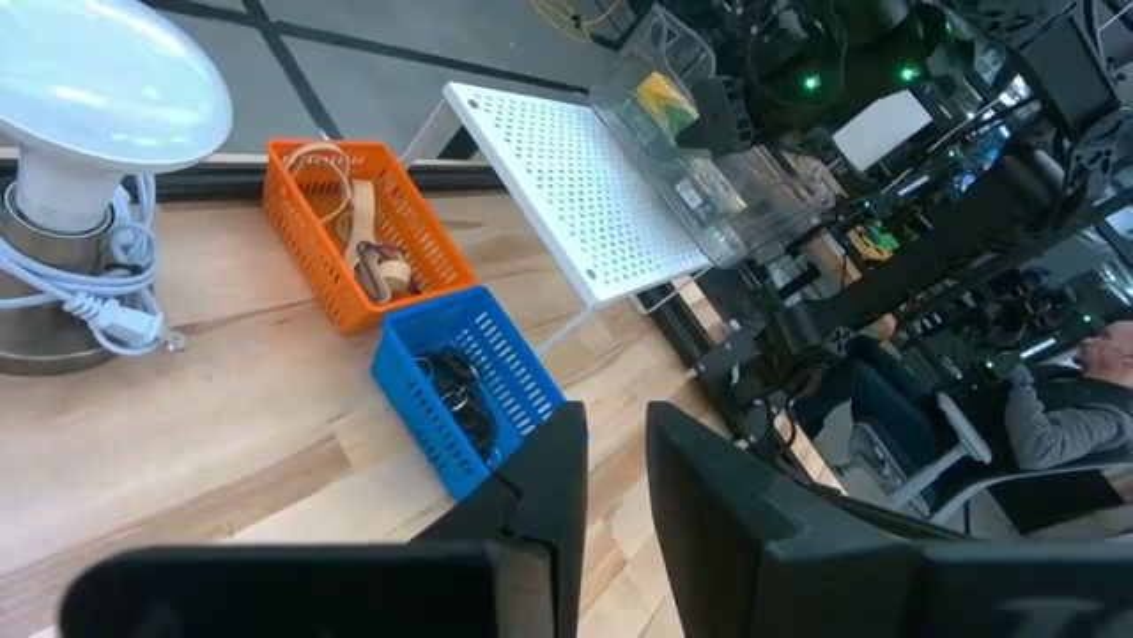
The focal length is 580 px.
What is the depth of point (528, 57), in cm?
345.5
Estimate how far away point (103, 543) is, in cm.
27.2
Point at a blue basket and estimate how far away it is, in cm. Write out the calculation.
Location: (462, 319)
Endpoints: (404, 421), (522, 339)
Size in the image = √((522 − 404)² + (421 − 339)²) = 144 px
True size ≈ 11.6 cm
Depth = focal length × true size / size in the image = 580 × 11.6 / 144 = 46.7 cm
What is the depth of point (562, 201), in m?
0.48
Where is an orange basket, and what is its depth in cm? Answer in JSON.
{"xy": [408, 224], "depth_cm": 49.5}
